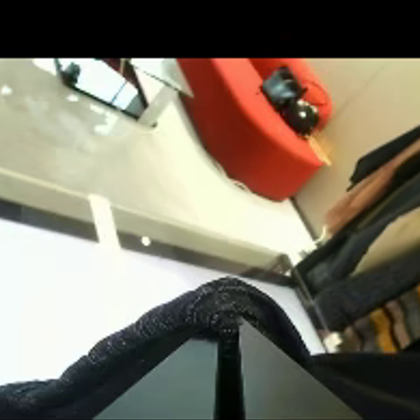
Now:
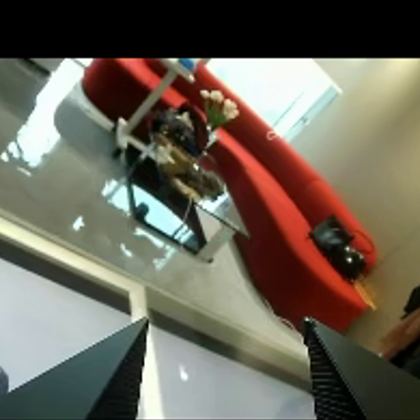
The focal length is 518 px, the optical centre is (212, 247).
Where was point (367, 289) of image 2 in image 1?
[321, 145]
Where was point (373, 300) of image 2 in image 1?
[328, 156]
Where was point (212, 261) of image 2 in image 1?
[156, 126]
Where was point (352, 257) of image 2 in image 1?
[305, 111]
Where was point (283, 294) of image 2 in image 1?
[234, 155]
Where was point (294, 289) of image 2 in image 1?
[245, 150]
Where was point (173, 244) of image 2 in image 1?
[112, 111]
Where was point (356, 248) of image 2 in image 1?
[309, 101]
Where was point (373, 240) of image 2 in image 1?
[328, 90]
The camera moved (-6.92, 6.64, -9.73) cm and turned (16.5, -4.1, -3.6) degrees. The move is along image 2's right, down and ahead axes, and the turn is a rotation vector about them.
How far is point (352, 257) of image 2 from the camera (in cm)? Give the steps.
In image 1: (305, 111)
Lens distortion: small
Without the rotation = (305, 111) rotated by (-16.5, 4.1, 3.6) degrees = (344, 269)
Parallax in y = 269 − 257 = 12 px
Pixels from centre = 269 − 247 = 22 px
Depth = (focal length × move down − pixels from centre × move ahead) / parallax = (518 × 6.64 − 22 × (-9.73)) / 12 = (3439.52 − (-214.06)) / 12 = 3653.58 / 12 = 304.5 cm
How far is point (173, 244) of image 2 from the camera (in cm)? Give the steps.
In image 1: (112, 111)
Lens distortion: small
Without the rotation = (112, 111) rotated by (-16.5, 4.1, 3.6) degrees = (157, 259)
Parallax in x = 157 − 173 = -16 px
Pixels from centre = 157 − 212 = -55 px
Depth = (focal length × move right − pixels from centre × move ahead) / parallax = (518 × (-6.92) − (-55) × (-9.73)) / (-16) = (-3584.56 − 535.15) / (-16) = -4119.71 / (-16) = 257.5 cm
